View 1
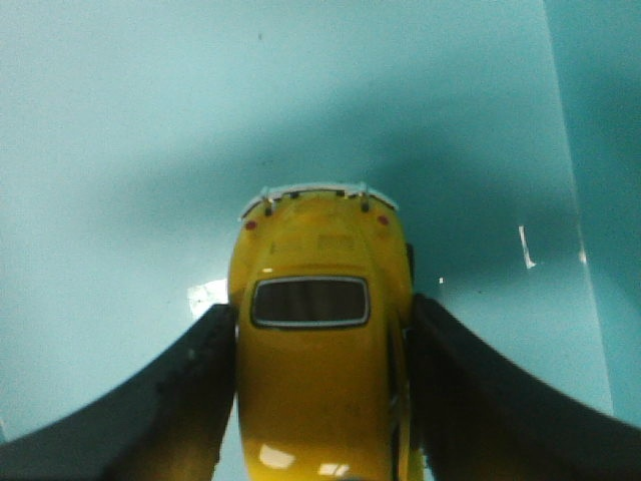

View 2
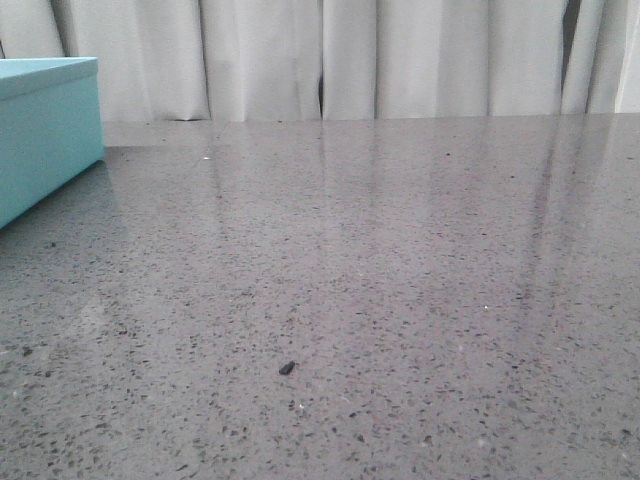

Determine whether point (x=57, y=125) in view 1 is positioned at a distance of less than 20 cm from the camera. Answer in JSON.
{"estimate": true}

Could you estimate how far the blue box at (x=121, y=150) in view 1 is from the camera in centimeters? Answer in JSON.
{"estimate_cm": 16.4}

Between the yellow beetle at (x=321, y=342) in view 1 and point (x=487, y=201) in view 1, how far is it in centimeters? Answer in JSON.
{"estimate_cm": 7.9}

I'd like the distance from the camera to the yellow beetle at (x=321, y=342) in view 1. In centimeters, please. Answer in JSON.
{"estimate_cm": 10.5}

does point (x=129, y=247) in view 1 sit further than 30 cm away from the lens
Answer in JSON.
{"estimate": false}

